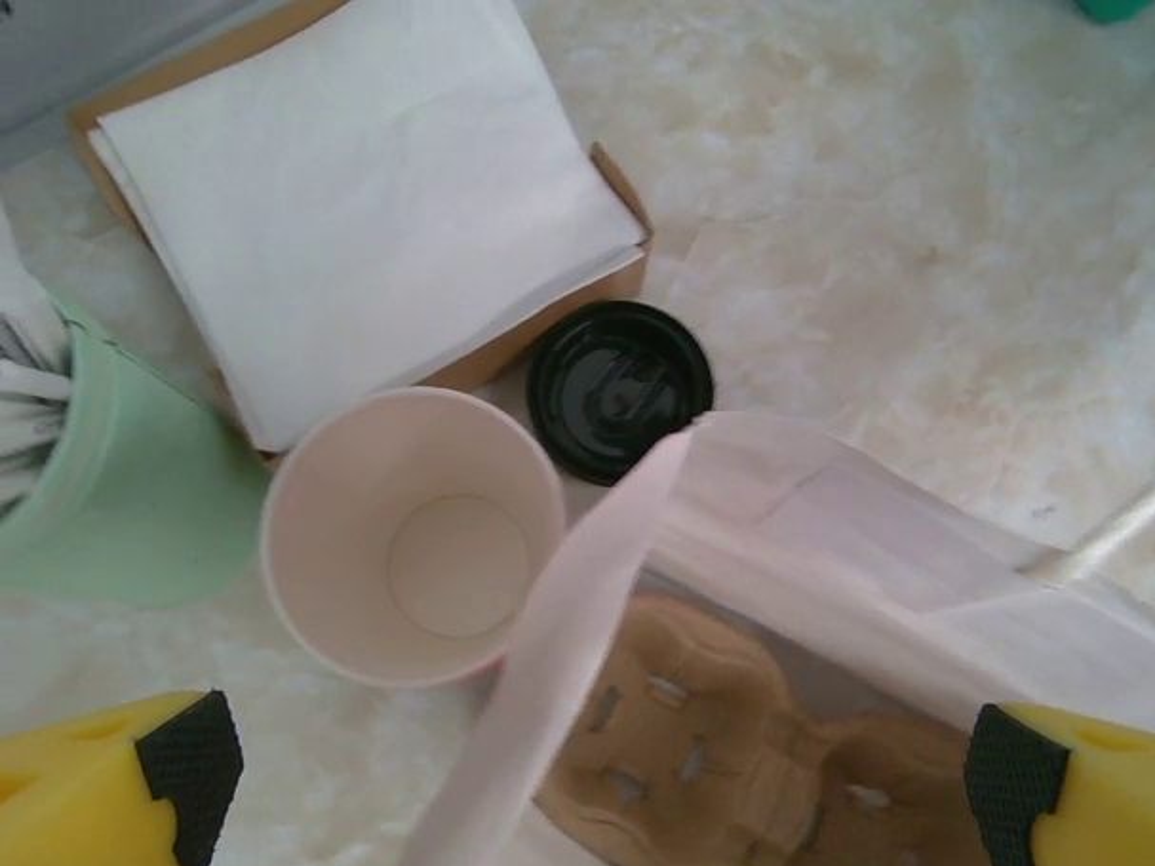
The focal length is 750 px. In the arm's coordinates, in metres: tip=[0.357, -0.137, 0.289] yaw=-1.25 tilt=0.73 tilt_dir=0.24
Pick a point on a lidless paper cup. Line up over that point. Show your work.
Lidless paper cup: pixel (413, 537)
Spot straight below the gripper: (558, 689)
Error right in the picture ~ -0.065 m
Error up in the picture ~ 0.063 m
Picture right, in the arm's axes = (cos(yaw), sin(yaw)) = (cos(-1.25), sin(-1.25)) = (0.315, -0.949)
Picture up, in the arm's axes = (-sin(yaw), cos(yaw)) = (0.949, 0.315)
Move = error right * picture right + error up * picture up = -0.065 * (0.315, -0.949) + 0.063 * (0.949, 0.315) = (0.039, 0.082) m
New position = tip + move = (0.357, -0.137) + (0.039, 0.082) = (0.396, -0.055) m
Distance to move = sqrt(0.039**2 + 0.082**2) = 0.091 m
Already lined up (within 0.02 m)? 0.091 >= 0.02, so no
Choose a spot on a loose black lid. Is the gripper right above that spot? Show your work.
Loose black lid: pixel (619, 387)
Spot straight below the gripper: (558, 689)
Error right in the picture ~ 0.026 m
Error up in the picture ~ 0.146 m
Picture right, in the arm's axes = (cos(yaw), sin(yaw)) = (cos(-1.25), sin(-1.25)) = (0.315, -0.949)
Picture up, in the arm's axes = (-sin(yaw), cos(yaw)) = (0.949, 0.315)
Move = error right * picture right + error up * picture up = 0.026 * (0.315, -0.949) + 0.146 * (0.949, 0.315) = (0.147, 0.021) m
New position = tip + move = (0.357, -0.137) + (0.147, 0.021) = (0.504, -0.116) m
Distance to move = sqrt(0.147**2 + 0.021**2) = 0.148 m
Lined up (within 0.02 m)? 0.148 >= 0.02, so no
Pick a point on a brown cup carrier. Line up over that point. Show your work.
Brown cup carrier: pixel (762, 762)
Spot straight below the gripper: (558, 689)
Error right in the picture ~ 0.087 m
Error up in the picture ~ -0.029 m
Picture right, in the arm's axes = (cos(yaw), sin(yaw)) = (cos(-1.25), sin(-1.25)) = (0.315, -0.949)
Picture up, in the arm's axes = (-sin(yaw), cos(yaw)) = (0.949, 0.315)
Move = error right * picture right + error up * picture up = 0.087 * (0.315, -0.949) + (-0.029) * (0.949, 0.315) = (0.000, -0.092) m
New position = tip + move = (0.357, -0.137) + (0.000, -0.092) = (0.357, -0.229) m
Distance to move = sqrt(0.000**2 + (-0.092)**2) = 0.092 m
Already lined up (within 0.02 m)? 0.092 >= 0.02, so no
